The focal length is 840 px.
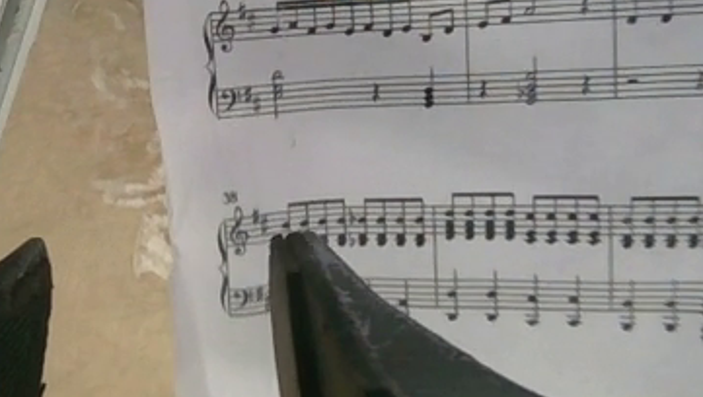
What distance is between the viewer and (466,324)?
0.222 m

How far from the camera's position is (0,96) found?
0.233 m

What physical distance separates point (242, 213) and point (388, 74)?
0.050 metres

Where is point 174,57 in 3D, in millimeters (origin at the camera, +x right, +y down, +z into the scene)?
(-44, -35, 200)

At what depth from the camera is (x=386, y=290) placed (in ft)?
0.728

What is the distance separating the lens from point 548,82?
20.7cm

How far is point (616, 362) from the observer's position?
22.0cm

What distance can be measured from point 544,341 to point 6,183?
0.499 ft

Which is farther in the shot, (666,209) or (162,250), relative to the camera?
(162,250)

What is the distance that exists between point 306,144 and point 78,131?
67 millimetres

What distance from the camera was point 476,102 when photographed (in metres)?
0.209

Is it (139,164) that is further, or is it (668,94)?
(139,164)

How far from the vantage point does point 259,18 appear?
0.666 ft

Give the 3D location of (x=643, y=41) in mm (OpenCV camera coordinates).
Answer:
(66, -37, 202)

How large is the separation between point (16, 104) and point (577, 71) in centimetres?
15.0

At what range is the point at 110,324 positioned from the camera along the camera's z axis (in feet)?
0.782

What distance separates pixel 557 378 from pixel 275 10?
115 millimetres

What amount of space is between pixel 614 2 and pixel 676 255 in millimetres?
61

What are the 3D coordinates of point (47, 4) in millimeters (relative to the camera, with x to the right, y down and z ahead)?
(-85, -54, 221)

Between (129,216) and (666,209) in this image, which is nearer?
(666,209)

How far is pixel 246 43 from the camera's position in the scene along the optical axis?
0.667ft
